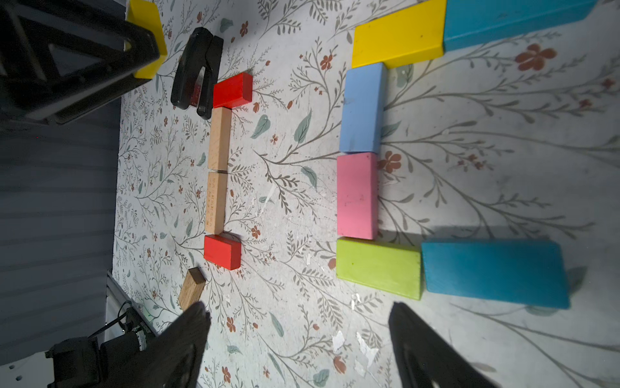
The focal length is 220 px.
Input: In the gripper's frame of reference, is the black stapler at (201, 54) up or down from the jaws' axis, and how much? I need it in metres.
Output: 0.109 meters up
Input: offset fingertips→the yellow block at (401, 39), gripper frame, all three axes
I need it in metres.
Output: 0.069 meters right, 0.108 meters up, 0.116 meters forward
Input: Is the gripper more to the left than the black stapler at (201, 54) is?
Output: no
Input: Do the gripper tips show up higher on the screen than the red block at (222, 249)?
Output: no
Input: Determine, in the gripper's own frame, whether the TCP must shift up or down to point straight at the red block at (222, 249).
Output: down
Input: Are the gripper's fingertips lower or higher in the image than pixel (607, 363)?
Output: higher
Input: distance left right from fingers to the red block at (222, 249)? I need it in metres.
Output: 0.098 meters left
